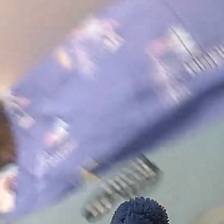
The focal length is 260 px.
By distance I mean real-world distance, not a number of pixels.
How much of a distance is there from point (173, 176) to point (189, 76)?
1.378 feet

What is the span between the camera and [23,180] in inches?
42.51

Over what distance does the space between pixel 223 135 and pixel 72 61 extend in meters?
0.900

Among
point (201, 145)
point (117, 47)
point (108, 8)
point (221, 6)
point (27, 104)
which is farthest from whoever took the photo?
point (27, 104)

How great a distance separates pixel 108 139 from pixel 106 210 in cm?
37.8

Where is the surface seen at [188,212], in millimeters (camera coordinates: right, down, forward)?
(84, 109, 262)

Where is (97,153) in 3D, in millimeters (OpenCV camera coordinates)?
(-41, 117, 731)

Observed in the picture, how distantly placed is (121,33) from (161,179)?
2.534 ft

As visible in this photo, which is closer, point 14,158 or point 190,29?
point 190,29

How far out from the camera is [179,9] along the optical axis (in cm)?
87.3

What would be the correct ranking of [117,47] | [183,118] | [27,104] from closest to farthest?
[183,118], [117,47], [27,104]

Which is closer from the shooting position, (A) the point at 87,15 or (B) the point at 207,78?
(B) the point at 207,78

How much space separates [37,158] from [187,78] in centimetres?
70.6

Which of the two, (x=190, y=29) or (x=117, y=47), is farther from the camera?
(x=117, y=47)

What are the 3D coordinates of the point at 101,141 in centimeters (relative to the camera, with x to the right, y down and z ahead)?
(-3.1, 8.5, 76.4)

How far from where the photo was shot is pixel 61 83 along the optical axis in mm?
1174

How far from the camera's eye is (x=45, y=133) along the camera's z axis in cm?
113.8

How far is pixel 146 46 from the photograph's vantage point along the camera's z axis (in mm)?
896

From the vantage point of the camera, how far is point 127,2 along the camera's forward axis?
3.494 ft

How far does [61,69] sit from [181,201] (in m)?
1.014

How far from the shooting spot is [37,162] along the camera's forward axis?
1.060 metres

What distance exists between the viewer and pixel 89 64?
108.2 centimetres

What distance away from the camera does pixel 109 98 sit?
0.875 metres
